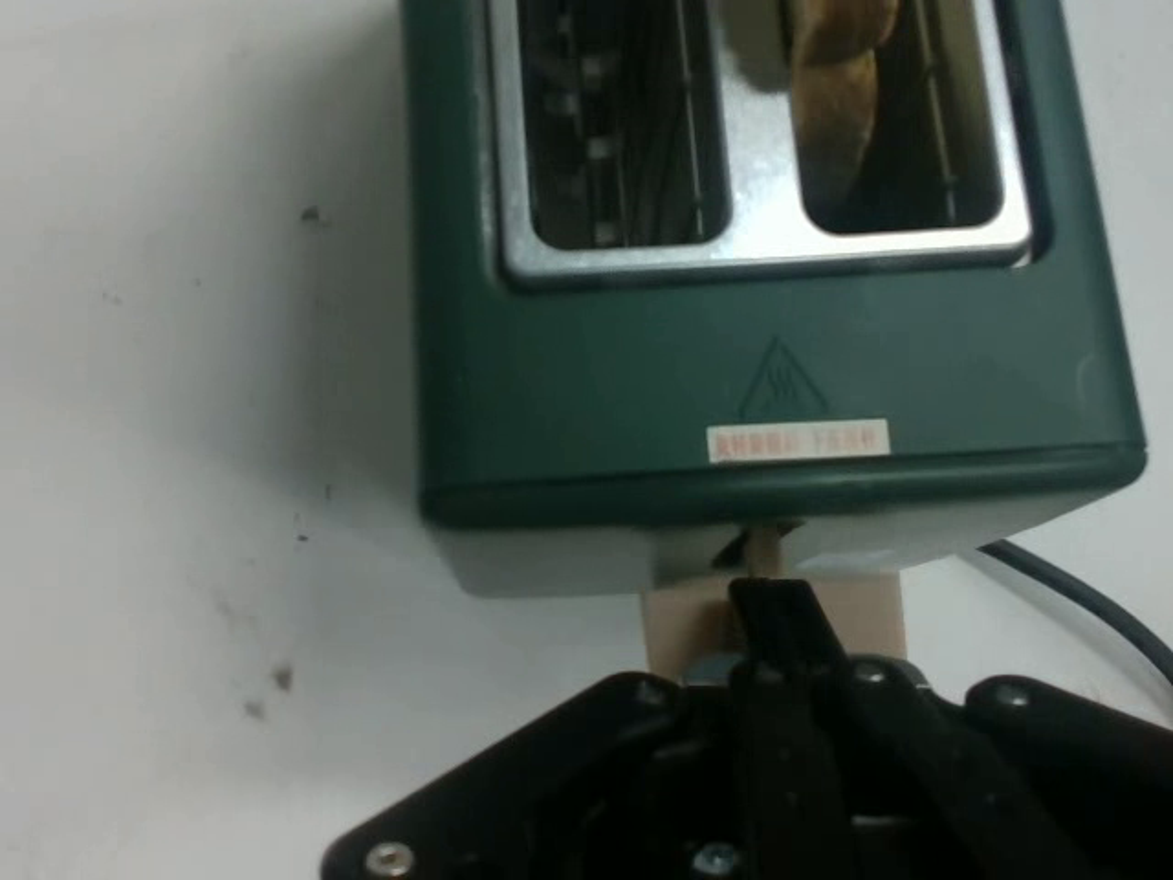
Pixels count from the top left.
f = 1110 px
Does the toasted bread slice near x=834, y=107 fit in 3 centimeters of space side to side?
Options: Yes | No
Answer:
Yes
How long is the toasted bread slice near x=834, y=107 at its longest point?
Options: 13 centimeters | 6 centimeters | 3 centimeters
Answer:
3 centimeters
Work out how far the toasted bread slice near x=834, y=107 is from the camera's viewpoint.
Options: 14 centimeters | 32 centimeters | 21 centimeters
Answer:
21 centimeters
